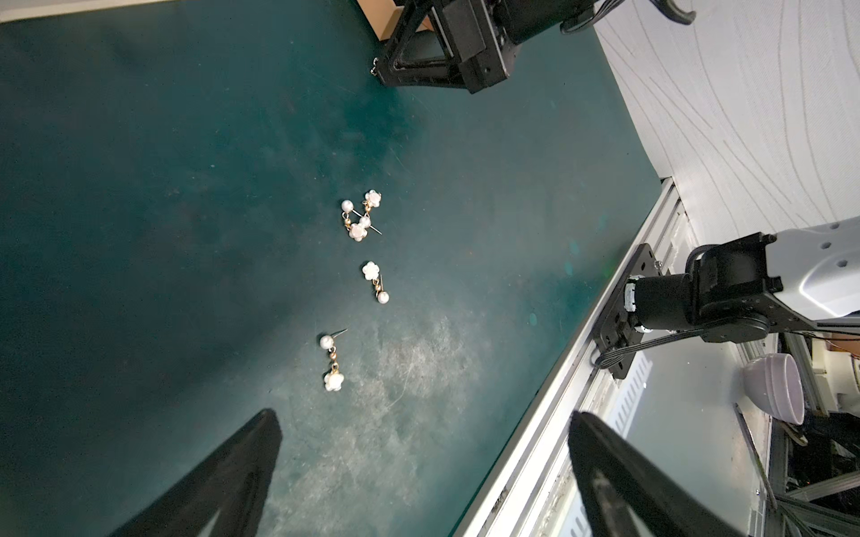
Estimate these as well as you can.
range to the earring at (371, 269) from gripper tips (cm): 13.1
